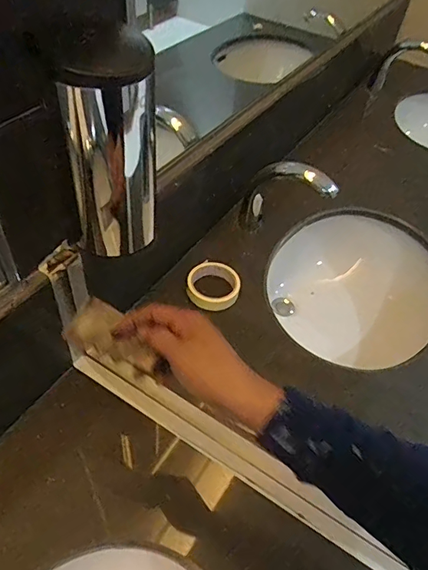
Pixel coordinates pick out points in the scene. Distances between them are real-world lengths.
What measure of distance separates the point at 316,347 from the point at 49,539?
0.649 meters

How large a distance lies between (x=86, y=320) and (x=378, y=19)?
1482 mm

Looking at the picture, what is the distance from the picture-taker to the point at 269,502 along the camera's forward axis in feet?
1.961

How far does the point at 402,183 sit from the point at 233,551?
4.169ft

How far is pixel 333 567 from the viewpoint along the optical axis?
55.8cm

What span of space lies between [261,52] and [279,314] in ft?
3.874

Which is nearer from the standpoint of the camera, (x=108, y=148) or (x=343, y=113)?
(x=108, y=148)

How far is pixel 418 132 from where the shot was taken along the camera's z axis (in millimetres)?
1431

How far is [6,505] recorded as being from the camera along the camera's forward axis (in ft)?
1.964

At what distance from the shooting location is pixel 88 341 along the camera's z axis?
0.449m

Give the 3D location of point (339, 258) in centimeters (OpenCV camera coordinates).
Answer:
(32.3, -6.7, 116.0)

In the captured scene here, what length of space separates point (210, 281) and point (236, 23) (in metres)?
1.349

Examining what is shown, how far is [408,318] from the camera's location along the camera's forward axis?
950 mm

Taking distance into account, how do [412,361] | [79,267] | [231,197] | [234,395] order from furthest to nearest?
[231,197], [412,361], [79,267], [234,395]

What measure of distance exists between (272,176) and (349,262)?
0.389 metres

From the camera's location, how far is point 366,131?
145.5 centimetres

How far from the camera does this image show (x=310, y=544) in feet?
1.882

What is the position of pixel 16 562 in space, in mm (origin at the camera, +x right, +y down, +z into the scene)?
(-255, 357, 582)

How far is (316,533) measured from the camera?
575 mm

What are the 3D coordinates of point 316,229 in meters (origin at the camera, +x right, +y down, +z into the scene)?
(0.262, -0.142, 1.150)

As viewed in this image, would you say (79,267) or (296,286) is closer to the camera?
(79,267)

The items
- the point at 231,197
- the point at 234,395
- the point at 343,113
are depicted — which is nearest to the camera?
the point at 234,395
